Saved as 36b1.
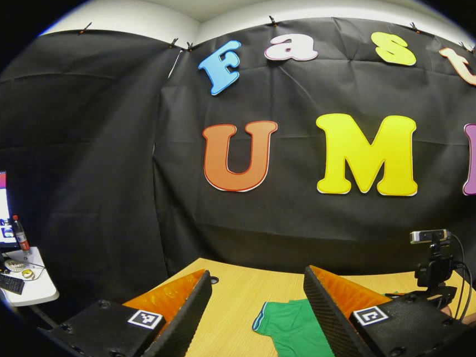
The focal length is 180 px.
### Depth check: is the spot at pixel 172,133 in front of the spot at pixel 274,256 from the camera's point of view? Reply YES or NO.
NO

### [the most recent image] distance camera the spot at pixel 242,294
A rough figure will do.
About 41 centimetres from the camera.

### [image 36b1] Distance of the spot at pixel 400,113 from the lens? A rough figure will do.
The camera is 36 centimetres from the spot at pixel 400,113.

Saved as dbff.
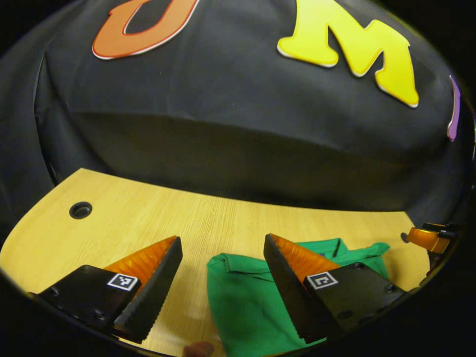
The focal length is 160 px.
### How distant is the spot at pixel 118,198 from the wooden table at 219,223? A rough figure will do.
My estimate is 27 centimetres.

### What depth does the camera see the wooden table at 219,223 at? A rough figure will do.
Its depth is about 33 centimetres.

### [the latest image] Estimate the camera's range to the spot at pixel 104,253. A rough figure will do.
Roughly 20 centimetres from the viewpoint.

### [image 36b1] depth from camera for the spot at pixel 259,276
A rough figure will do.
52 centimetres.

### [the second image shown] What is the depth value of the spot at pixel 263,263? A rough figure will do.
About 25 centimetres from the camera.

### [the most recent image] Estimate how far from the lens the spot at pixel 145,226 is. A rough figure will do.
Its depth is about 28 centimetres.

